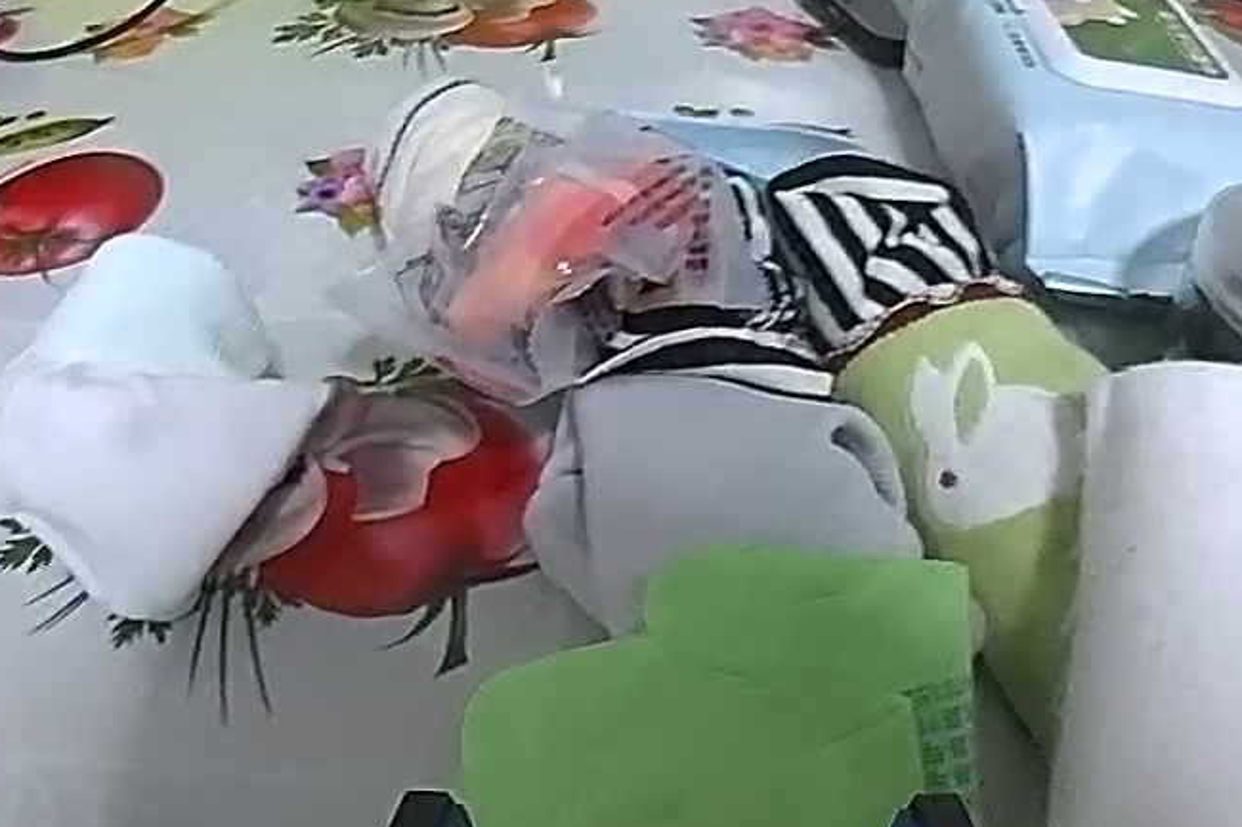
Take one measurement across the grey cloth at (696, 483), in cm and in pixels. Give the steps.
True span: about 6.8 cm
Edges: (527, 528), (882, 434)
Span in pixels = sqrt((882 - 527)^2 + (528 - 434)^2) = 367 px
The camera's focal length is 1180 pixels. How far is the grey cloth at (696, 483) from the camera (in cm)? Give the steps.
Depth = focal length * true span / span in pixels = 1180 * 6.8 / 367 = 21.9 cm
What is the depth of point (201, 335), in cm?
21.7
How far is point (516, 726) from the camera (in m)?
0.191
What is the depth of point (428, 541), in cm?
23.5
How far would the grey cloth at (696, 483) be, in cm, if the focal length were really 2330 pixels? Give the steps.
Depth = focal length * true span / span in pixels = 2330 * 6.8 / 367 = 43.2 cm
